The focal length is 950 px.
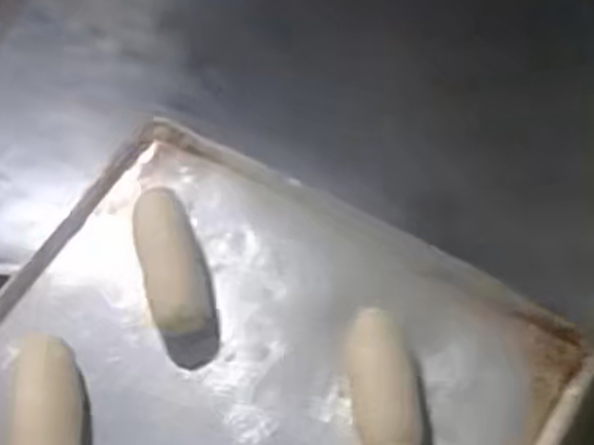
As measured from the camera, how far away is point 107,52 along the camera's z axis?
2.561 ft

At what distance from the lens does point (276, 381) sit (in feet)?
1.811

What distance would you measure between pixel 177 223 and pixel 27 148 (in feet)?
0.569

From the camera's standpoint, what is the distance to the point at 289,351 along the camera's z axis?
0.560m

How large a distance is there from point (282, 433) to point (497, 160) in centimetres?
30.0

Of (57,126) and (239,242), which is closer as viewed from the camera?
(239,242)

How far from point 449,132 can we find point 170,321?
0.284m

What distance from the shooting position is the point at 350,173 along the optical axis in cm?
74.7

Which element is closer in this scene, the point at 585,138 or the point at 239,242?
the point at 239,242

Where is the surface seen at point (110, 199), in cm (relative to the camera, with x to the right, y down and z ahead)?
(-12.1, -1.5, 61.6)

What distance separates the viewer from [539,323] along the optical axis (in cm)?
55.6

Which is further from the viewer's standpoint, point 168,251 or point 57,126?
point 57,126

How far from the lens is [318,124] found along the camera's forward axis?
74.3cm

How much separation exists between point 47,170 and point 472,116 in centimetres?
31.3

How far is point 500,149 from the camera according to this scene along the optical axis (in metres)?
0.734

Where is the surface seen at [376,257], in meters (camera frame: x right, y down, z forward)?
(0.048, 0.022, 0.582)

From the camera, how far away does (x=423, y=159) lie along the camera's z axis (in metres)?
0.742

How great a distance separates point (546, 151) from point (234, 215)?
25.7 centimetres

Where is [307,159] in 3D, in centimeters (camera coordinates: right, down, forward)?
(0.8, -4.8, 75.2)

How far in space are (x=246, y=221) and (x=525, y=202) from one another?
25.0cm

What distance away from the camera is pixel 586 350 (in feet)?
1.792
